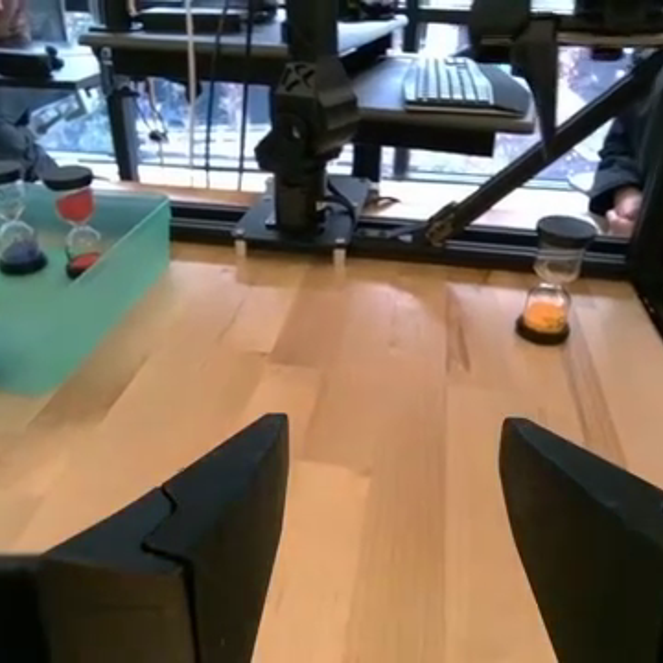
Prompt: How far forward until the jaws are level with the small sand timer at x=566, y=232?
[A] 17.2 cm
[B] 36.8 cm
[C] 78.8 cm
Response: B

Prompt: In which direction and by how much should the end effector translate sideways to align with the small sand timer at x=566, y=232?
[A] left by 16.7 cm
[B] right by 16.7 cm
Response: B

